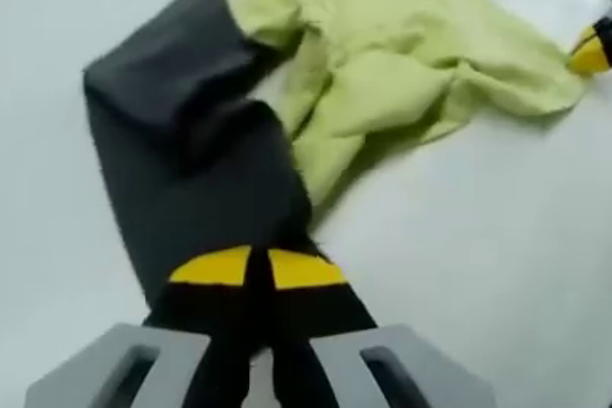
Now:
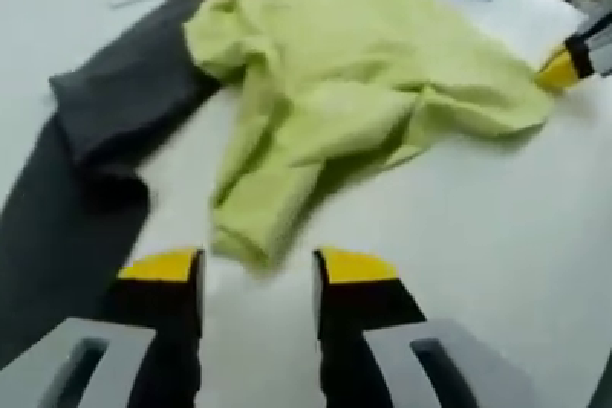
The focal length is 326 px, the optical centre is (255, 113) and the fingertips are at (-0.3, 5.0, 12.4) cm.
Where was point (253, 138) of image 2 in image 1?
[299, 107]
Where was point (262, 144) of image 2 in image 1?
[307, 114]
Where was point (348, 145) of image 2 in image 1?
[387, 119]
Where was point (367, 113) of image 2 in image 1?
[406, 88]
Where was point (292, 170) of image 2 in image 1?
[335, 141]
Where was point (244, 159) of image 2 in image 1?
[292, 127]
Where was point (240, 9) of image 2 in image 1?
out of view
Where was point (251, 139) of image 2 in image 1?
[298, 109]
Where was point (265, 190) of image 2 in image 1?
[309, 159]
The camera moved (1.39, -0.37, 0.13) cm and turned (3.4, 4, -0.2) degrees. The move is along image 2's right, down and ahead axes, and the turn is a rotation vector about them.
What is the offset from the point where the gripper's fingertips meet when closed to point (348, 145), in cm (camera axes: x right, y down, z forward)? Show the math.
Same point in image 1: (387, 119)
Lens distortion: too large to triangulate
Depth by eye ≈ 16.3 cm
Right of the camera ≈ 4.8 cm
Down from the camera ≈ 1.7 cm
From the fingertips = (right, down, depth) - fingertips = (4.8, 1.7, 16.3) - (-0.3, 5.0, 12.4) = (5.1, -3.3, 3.9) cm
If I closed now, would that point be between the fingertips? no
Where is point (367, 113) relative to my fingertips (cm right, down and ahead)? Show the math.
Same point in image 1: (406, 88)
Lens distortion: too large to triangulate
Depth by eye ≈ 17.6 cm
Right of the camera ≈ 6.4 cm
Down from the camera ≈ 0.0 cm
From the fingertips = (right, down, depth) - fingertips = (6.4, 0.0, 17.6) - (-0.3, 5.0, 12.4) = (6.7, -5.0, 5.2) cm
If I closed now, would that point be between the fingertips? no
